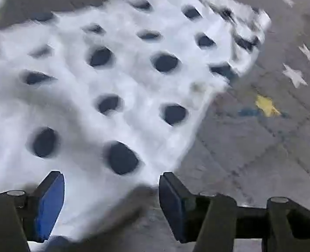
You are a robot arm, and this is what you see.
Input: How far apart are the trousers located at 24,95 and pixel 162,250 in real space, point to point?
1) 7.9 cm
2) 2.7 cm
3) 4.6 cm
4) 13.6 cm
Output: 4
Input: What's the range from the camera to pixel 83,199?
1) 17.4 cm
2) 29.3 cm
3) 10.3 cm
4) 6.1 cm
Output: 1
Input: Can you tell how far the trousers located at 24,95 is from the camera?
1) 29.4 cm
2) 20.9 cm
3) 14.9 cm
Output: 2
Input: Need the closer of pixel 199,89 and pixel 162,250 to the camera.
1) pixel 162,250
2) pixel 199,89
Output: 1
